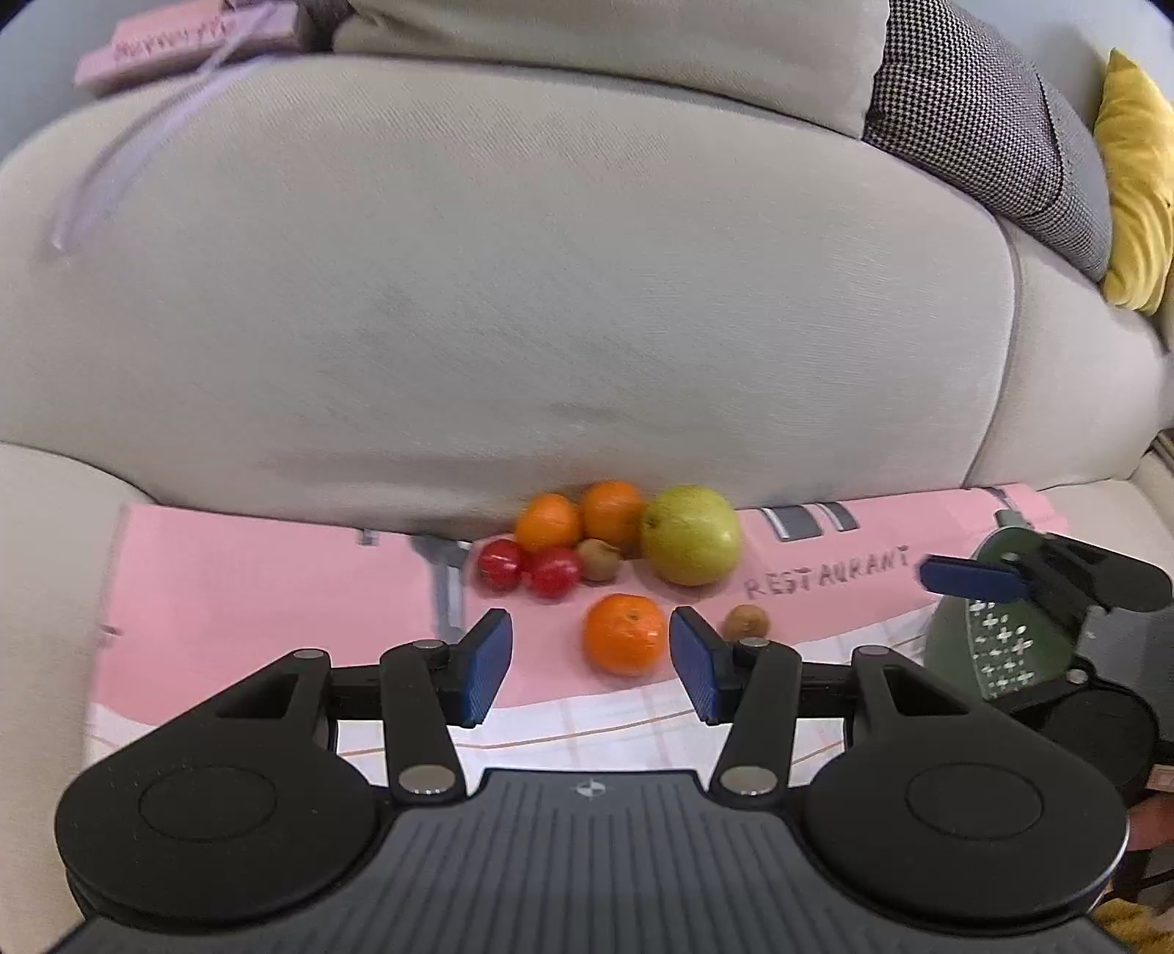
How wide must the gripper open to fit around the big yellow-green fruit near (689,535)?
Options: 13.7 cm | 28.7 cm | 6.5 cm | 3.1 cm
6.5 cm
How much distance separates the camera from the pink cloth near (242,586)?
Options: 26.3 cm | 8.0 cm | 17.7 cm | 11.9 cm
26.3 cm
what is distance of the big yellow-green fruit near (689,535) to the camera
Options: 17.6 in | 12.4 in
12.4 in
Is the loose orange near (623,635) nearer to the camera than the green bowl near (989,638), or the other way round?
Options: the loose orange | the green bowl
the loose orange
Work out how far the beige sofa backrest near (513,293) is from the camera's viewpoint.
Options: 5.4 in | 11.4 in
11.4 in
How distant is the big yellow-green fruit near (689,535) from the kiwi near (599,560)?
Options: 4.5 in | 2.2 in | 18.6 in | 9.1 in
2.2 in
